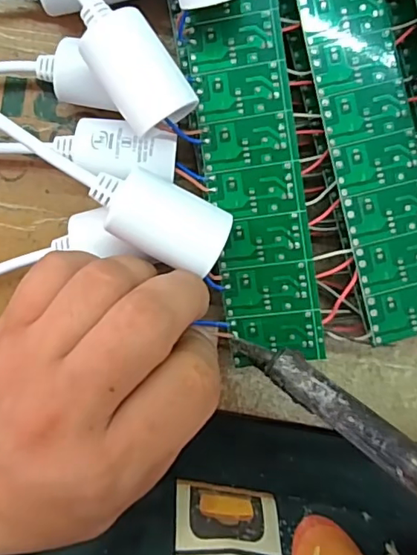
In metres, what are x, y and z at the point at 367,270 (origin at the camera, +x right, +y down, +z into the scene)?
(0.063, -0.005, 0.215)

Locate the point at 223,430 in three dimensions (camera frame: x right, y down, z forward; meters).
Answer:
(0.006, 0.076, 0.282)

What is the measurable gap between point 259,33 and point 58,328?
13.7cm

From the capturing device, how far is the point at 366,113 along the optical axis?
20.4 cm

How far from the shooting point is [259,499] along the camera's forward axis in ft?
0.786

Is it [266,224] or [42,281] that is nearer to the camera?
[42,281]

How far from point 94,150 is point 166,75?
4.7 cm

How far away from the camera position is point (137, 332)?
0.161 metres

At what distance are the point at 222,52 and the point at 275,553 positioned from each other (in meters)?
0.200

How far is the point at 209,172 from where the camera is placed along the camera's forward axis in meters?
0.211

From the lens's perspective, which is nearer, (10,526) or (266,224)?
(10,526)

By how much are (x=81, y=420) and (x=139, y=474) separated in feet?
0.083

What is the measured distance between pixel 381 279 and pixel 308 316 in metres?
0.033

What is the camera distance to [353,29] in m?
0.198

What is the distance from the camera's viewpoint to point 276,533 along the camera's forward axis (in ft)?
0.750

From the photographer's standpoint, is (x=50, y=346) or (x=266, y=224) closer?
(x=50, y=346)

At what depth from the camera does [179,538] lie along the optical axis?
226 millimetres

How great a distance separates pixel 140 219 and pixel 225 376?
0.330 ft

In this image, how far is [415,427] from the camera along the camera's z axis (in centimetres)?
26.0

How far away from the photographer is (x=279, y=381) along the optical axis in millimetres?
198

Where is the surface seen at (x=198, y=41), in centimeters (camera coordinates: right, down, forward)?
(-0.5, -9.7, 19.9)
